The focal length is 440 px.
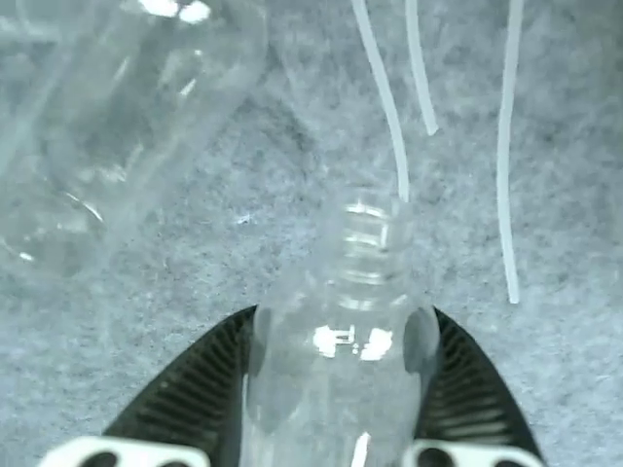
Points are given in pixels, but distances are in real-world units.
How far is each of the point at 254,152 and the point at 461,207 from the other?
2.92 inches

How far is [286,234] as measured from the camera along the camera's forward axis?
0.16 meters

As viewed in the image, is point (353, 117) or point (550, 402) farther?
point (550, 402)

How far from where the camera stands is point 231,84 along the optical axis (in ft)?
0.45

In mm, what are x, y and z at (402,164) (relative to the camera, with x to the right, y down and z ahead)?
(27, -23, 147)

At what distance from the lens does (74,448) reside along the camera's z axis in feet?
0.23

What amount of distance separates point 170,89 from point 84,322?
0.11 metres

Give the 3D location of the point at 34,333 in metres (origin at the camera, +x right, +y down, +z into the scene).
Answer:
(-0.122, 0.042, 0.186)

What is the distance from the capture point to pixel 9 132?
14.5 cm

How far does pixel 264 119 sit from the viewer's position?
0.461 ft

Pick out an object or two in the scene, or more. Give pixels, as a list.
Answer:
- clear bottle (350, 293)

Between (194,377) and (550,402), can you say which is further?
(550,402)

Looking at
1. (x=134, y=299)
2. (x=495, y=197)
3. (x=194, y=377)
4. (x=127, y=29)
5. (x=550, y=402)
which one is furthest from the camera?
(x=550, y=402)

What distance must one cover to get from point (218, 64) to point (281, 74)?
0.02m

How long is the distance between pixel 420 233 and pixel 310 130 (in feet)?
0.18

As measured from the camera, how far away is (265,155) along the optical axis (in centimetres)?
14.7

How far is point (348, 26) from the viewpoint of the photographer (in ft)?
0.42

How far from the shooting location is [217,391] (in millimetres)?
92
